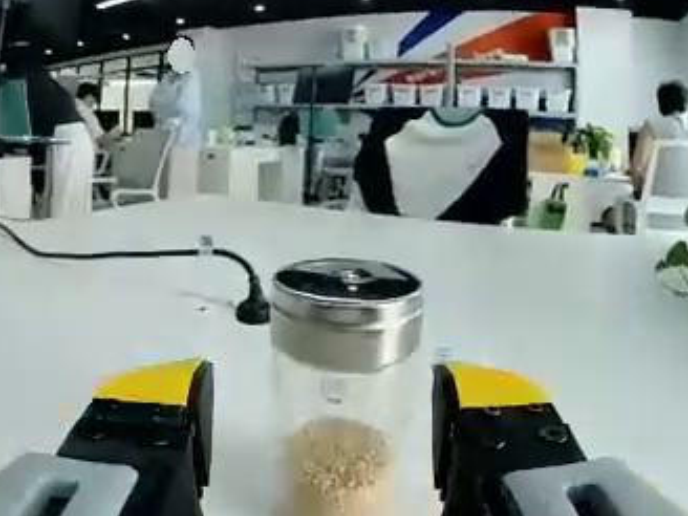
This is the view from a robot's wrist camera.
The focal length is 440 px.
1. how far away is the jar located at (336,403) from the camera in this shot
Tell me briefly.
The camera sees the jar located at (336,403) at a depth of 5.7 inches.
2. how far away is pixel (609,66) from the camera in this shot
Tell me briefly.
The camera sees pixel (609,66) at a depth of 148.1 inches.
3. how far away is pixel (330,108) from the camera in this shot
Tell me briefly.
The camera sees pixel (330,108) at a depth of 146.6 inches.
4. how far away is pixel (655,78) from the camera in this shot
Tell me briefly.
The camera sees pixel (655,78) at a depth of 140.5 inches.
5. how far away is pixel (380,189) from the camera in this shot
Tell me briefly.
The camera sees pixel (380,189) at a depth of 42.2 inches.
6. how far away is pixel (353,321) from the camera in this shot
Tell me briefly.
The camera sees pixel (353,321) at a depth of 5.5 inches.
